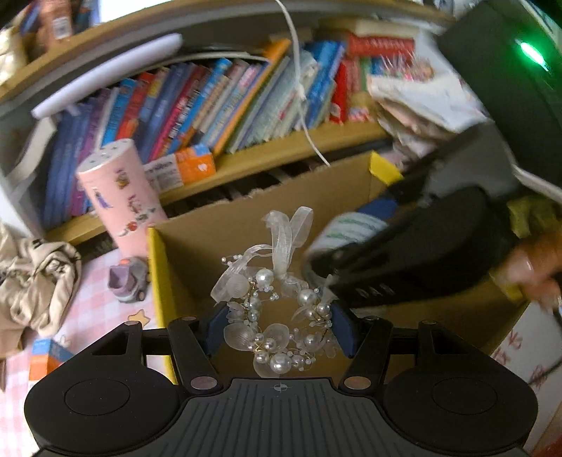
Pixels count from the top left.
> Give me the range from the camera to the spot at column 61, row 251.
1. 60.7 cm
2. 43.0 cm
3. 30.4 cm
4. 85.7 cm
3
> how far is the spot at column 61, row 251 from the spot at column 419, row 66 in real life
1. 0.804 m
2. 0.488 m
1
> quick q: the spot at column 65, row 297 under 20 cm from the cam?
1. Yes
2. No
2
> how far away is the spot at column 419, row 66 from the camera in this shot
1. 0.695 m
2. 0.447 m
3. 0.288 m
2
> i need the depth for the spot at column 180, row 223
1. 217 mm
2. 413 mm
1
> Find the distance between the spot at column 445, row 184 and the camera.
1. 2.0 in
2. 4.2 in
2
